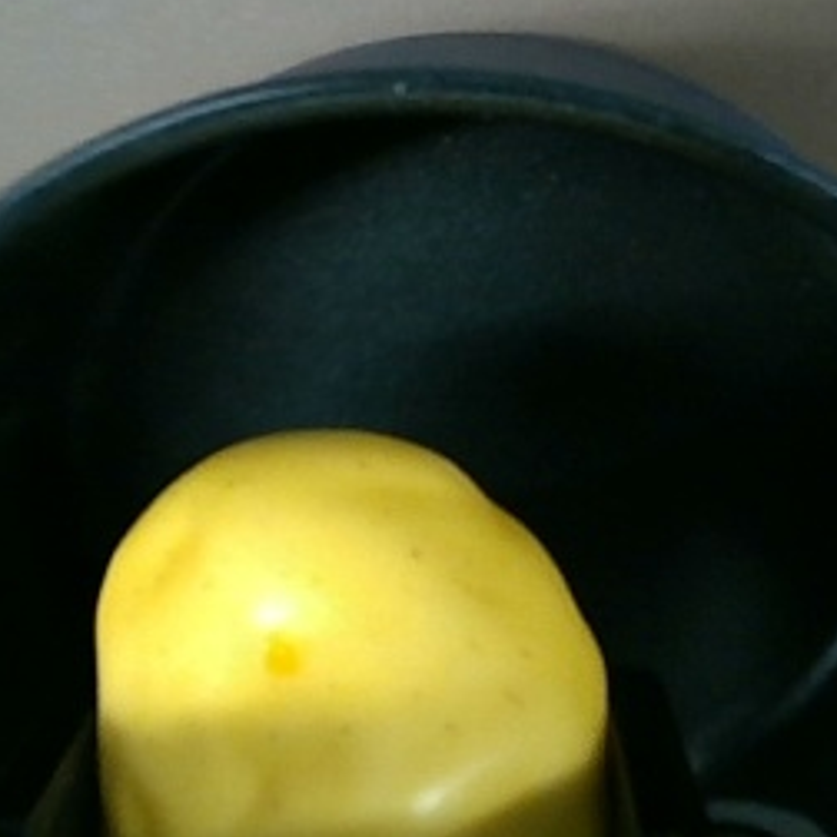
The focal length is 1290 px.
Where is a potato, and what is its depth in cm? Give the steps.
Position in the image: (353, 682)
Endpoints: (101, 744), (602, 744)
Span in pixels = 602 - 101 = 501 px
True span ~ 5.4 cm
Distance = focal length * true span / span in pixels = 1290 * 5.4 / 501 = 13.9 cm
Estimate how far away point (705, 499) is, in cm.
22.7
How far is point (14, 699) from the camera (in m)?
0.199
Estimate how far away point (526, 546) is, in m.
0.151
